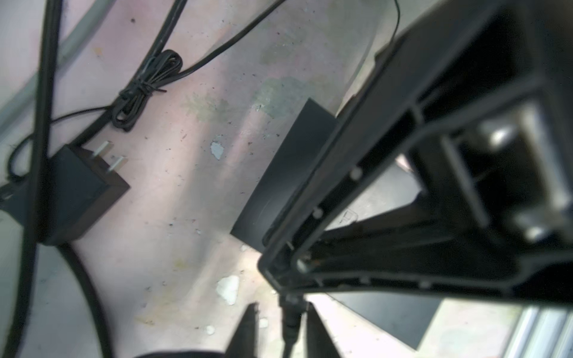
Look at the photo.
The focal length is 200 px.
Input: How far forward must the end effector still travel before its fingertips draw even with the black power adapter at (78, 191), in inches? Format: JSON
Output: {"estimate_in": 2.0}
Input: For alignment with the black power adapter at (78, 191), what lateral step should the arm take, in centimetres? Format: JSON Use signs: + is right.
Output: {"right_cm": -12.2}
